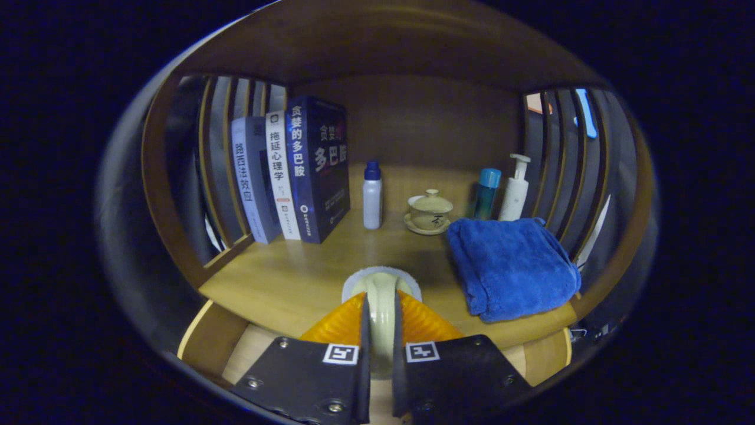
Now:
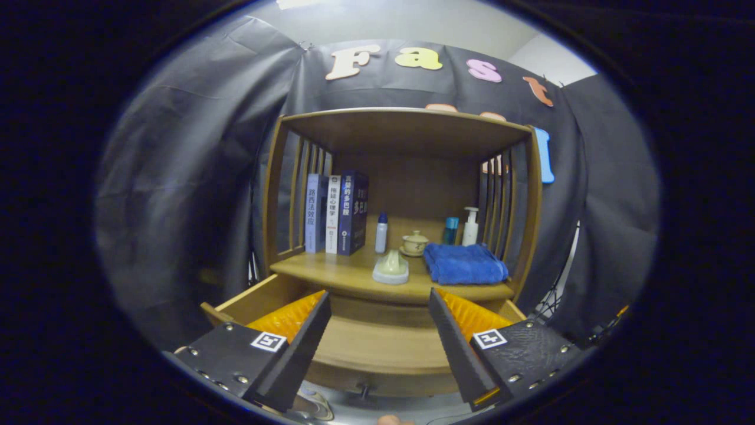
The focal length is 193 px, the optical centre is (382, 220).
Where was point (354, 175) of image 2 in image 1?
[307, 103]
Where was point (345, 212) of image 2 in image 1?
[299, 172]
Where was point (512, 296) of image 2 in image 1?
[573, 321]
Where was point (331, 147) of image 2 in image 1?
[282, 78]
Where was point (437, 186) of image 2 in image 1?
[460, 117]
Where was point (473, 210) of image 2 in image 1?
[522, 160]
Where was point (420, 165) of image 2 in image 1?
[429, 84]
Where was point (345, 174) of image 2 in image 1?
[291, 106]
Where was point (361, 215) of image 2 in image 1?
[334, 168]
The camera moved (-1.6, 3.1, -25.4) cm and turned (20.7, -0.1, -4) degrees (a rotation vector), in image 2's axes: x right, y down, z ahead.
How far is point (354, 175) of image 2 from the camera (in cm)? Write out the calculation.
Match in image 1: (307, 103)
Lens distortion: too large to triangulate
Estimated depth ≈ 51.7 cm
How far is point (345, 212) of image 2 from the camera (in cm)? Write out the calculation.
Match in image 1: (299, 172)
Lens distortion: too large to triangulate
Estimated depth ≈ 52.2 cm
